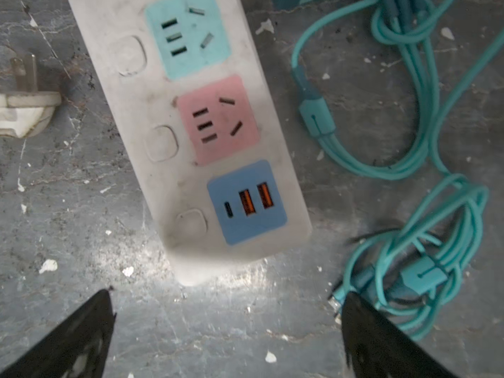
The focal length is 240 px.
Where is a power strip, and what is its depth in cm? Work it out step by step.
Pixel: (157, 5)
Opposite edges: (115, 120), (260, 65)
Span in the image = sqrt((260 - 115)**2 + (120 - 65)**2) = 155 px
Real span ~ 7.7 cm
Depth = focal length * real span / span in the image = 240 * 7.7 / 155 = 11.9 cm
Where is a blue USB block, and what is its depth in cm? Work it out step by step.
Pixel: (245, 193)
Opposite edges: (236, 170), (259, 234)
Span in the image = sqrt((259 - 236)**2 + (234 - 170)**2) = 68 px
Real span ~ 3.4 cm
Depth = focal length * real span / span in the image = 240 * 3.4 / 68 = 12.0 cm
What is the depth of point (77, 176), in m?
0.151
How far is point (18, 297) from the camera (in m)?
0.158
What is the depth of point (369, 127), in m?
0.150
